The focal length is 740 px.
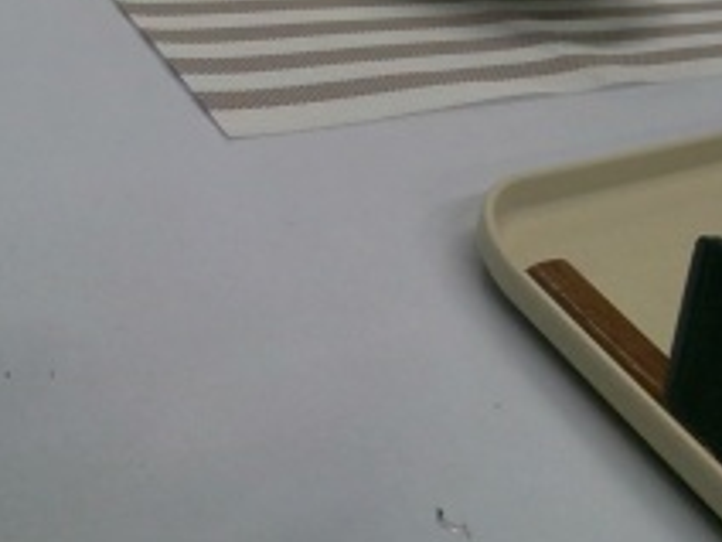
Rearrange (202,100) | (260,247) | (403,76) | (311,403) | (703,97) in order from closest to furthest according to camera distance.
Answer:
(311,403) < (260,247) < (202,100) < (403,76) < (703,97)

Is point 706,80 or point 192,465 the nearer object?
point 192,465

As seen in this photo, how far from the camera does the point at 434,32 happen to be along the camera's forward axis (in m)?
0.34

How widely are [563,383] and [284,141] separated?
11.1 centimetres

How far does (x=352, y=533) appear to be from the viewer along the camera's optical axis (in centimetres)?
14.8

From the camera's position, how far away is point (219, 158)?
223 millimetres

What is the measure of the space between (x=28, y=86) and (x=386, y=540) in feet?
0.56

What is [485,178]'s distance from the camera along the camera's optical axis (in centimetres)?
25.9

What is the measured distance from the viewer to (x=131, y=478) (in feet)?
0.46

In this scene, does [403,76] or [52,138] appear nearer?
[52,138]

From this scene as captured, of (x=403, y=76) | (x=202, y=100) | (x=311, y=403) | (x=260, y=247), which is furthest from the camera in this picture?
(x=403, y=76)

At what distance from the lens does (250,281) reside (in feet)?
0.62

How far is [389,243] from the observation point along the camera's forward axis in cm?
21.8

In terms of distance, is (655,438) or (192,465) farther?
(655,438)

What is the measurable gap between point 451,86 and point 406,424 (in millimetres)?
171

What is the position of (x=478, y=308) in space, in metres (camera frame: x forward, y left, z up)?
(0.208, -0.030, -0.010)

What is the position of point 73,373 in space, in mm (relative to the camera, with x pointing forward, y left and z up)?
(153, 62, -22)

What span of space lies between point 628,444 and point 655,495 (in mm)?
13

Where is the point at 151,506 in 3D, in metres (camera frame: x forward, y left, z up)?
(0.138, 0.040, -0.045)

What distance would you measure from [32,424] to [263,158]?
116mm

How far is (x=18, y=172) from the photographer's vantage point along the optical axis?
0.19 metres

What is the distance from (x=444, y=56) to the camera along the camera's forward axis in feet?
1.06

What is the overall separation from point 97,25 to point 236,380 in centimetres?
16.4
